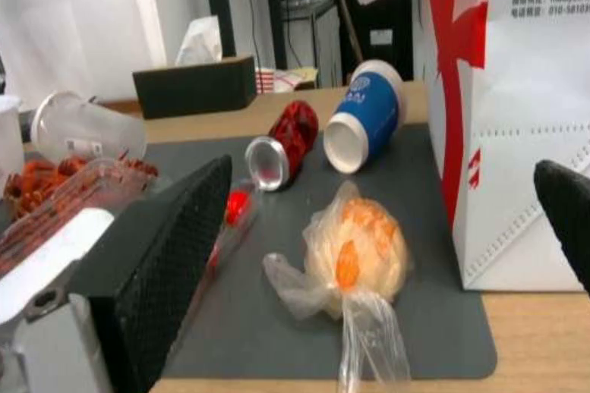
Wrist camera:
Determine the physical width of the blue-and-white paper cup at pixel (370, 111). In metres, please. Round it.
0.08 metres

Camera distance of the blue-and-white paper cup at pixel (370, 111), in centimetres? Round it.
47 centimetres

